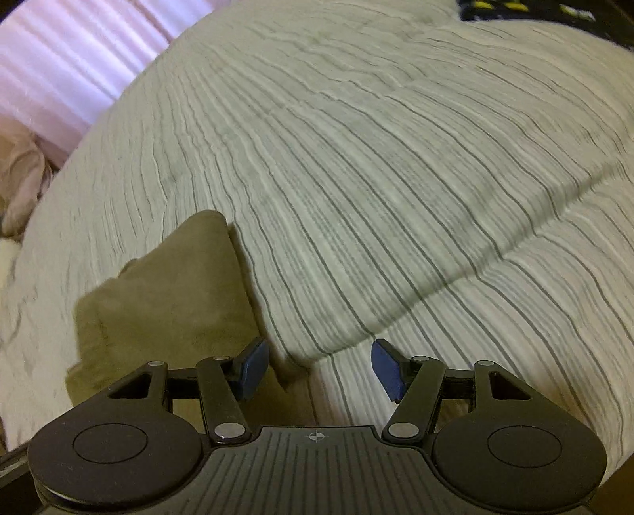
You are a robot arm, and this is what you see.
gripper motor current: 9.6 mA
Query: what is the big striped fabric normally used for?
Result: it's normally used to cover a bed.
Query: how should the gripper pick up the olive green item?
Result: pinch a raised edge or fold of it gently and lift slowly, without catching the striped fabric underneath.
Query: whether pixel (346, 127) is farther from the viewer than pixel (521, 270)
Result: yes
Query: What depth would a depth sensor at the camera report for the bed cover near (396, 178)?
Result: 19.8 centimeters
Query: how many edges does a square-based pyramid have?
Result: eight edges
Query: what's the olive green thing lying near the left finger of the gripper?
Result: it's a folded piece of cloth.
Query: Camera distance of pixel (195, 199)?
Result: 29.7 centimeters
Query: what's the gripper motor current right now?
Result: the gripper motor current is 9.6 mA.
